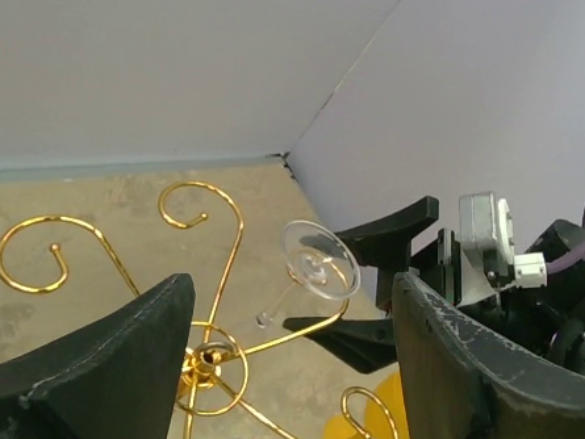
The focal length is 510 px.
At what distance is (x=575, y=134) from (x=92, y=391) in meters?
0.726

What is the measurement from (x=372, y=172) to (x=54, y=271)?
53.5cm

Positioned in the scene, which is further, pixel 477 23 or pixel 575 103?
pixel 477 23

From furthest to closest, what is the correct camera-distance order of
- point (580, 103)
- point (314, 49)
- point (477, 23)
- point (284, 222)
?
1. point (284, 222)
2. point (314, 49)
3. point (477, 23)
4. point (580, 103)

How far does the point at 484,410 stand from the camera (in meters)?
0.071

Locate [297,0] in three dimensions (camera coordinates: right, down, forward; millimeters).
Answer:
(8, -312, 715)

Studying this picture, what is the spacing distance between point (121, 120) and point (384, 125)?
1.412 ft

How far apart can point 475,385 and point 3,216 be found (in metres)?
0.691

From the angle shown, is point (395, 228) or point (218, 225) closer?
point (395, 228)

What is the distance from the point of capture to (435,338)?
97mm

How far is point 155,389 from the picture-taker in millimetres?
116

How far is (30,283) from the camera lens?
61.6 cm

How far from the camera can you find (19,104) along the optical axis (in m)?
0.631

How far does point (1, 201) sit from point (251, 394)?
0.400m

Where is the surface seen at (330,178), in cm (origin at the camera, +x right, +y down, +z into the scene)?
(7.5, -8.1, 98.9)

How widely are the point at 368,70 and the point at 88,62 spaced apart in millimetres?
470

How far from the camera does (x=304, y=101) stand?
3.060ft

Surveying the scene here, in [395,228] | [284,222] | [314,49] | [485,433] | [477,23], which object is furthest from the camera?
[284,222]

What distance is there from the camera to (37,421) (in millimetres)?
68

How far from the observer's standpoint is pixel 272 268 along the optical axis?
0.823 m

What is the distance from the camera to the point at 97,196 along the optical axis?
738 millimetres

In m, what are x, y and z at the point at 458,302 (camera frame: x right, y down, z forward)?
(0.116, 0.058, 0.353)

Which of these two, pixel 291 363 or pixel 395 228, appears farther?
pixel 291 363
